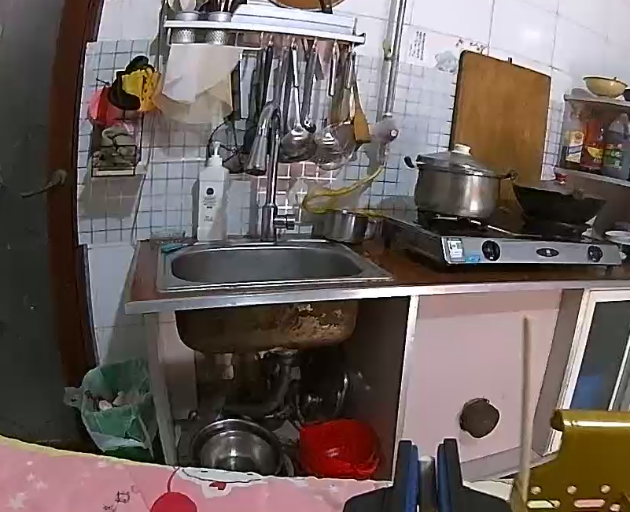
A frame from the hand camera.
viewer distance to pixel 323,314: 3.6 ft.
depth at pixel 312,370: 4.8 ft.
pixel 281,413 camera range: 4.5 ft.
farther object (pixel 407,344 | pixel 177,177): Pixel 177,177.
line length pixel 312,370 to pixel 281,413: 0.6 ft.
